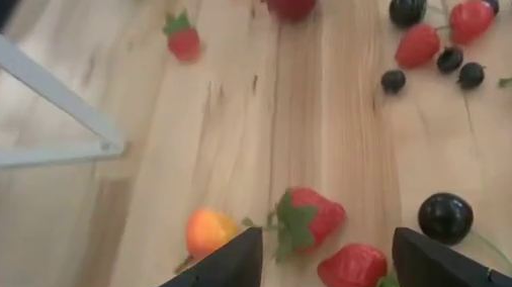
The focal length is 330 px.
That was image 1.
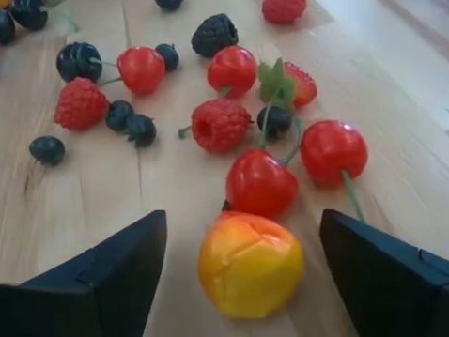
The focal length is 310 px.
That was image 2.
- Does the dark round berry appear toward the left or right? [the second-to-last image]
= right
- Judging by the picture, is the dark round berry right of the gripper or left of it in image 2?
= left
